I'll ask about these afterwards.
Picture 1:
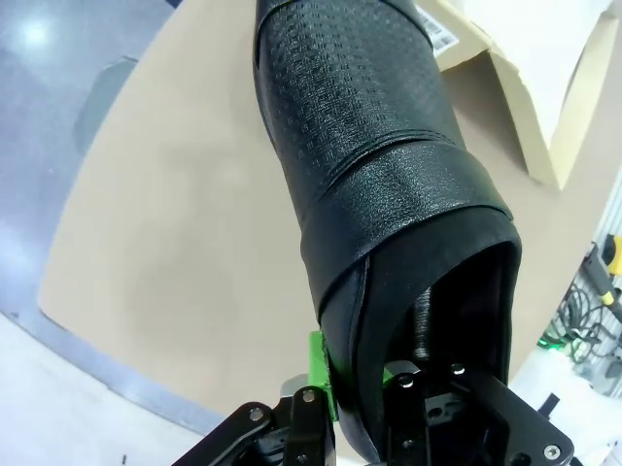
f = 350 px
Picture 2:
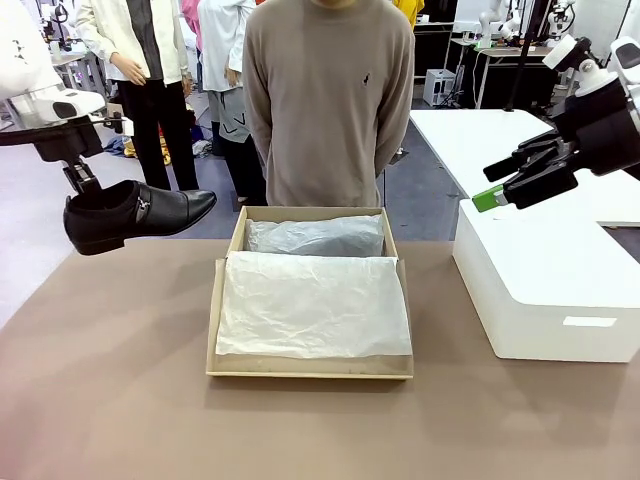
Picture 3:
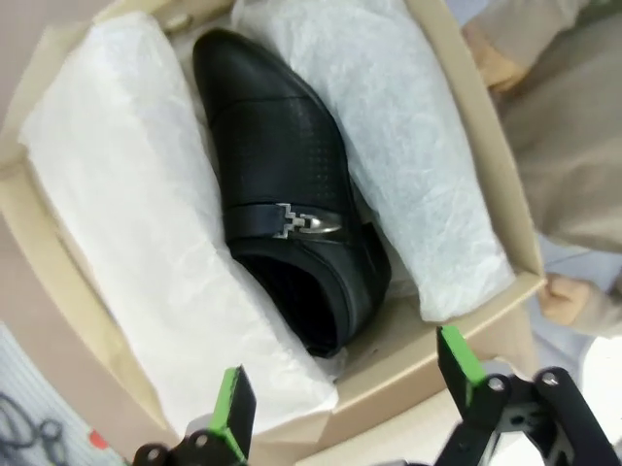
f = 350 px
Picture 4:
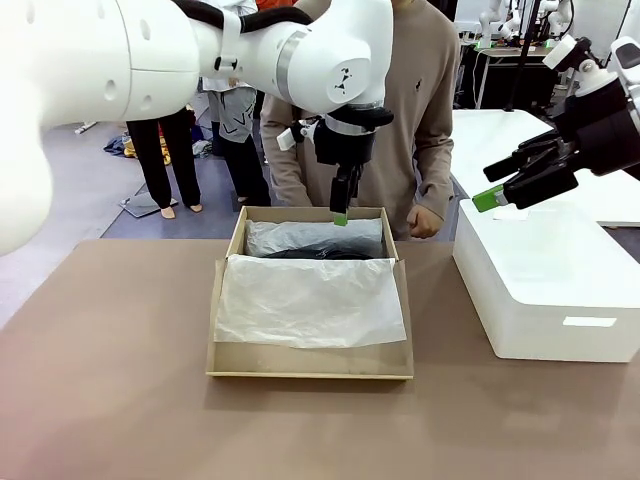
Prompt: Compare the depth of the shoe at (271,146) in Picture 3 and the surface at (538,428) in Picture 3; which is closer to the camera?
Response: The surface at (538,428) in Picture 3, by the look of it.

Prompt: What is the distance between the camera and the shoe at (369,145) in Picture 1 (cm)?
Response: 9.9 cm.

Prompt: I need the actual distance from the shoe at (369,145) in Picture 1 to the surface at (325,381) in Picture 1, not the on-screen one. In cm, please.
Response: I get 7.8 cm.

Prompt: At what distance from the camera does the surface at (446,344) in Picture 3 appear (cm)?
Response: I'd estimate 11.7 cm.

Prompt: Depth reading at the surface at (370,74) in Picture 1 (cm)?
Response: Roughly 10.7 cm from the viewpoint.

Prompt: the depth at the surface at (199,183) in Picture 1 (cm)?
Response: About 30.9 cm from the camera.

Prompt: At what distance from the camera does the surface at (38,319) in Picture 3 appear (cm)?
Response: That's 33.5 cm.

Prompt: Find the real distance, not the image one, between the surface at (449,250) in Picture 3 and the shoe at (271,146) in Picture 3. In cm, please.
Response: Straight line: 14.1 cm.

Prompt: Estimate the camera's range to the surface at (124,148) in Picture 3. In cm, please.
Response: Around 20.6 cm.

